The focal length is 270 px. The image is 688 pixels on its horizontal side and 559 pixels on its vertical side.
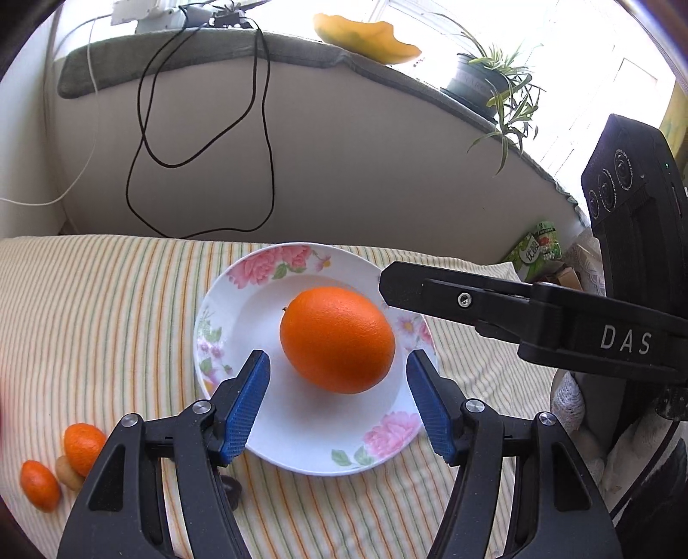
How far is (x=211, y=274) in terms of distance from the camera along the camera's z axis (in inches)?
8.30

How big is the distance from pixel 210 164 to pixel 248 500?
0.407 m

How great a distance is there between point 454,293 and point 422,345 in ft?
0.417

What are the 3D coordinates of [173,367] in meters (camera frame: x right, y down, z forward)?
(-0.118, 0.056, 0.155)

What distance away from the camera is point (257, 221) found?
0.448 meters

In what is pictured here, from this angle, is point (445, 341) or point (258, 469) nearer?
point (258, 469)

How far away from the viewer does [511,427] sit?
2.52 inches

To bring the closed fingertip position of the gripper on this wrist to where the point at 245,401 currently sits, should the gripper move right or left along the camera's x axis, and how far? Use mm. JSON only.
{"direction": "left", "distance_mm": 33}

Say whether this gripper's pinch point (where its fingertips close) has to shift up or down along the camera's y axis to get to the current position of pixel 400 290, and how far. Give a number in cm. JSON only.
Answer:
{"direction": "up", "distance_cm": 3.4}

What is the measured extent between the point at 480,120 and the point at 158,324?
0.548 metres

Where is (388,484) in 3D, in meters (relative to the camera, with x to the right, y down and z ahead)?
(0.037, 0.146, 0.155)

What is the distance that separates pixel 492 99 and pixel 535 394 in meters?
0.450

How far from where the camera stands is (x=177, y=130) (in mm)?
269

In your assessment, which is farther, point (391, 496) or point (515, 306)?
point (391, 496)

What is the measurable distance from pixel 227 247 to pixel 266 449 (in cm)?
18.2

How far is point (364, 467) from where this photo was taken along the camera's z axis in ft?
0.432

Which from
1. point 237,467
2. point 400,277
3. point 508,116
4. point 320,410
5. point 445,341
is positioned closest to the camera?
point 400,277

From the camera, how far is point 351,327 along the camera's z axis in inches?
5.87

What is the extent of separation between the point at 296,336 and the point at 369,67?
35.8 centimetres

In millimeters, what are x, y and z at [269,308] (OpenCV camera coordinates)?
(-54, 16, 201)

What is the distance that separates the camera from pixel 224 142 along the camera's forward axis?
31.3 centimetres

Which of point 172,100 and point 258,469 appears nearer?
point 258,469

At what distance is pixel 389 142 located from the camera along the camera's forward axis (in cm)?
38.0

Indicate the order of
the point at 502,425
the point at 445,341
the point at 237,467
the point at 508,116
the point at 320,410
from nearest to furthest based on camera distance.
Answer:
1. the point at 502,425
2. the point at 237,467
3. the point at 320,410
4. the point at 445,341
5. the point at 508,116

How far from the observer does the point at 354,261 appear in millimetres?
236

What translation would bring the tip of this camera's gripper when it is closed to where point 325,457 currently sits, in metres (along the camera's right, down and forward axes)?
(-0.008, 0.066, 0.004)

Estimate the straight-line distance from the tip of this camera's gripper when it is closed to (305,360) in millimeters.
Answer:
32
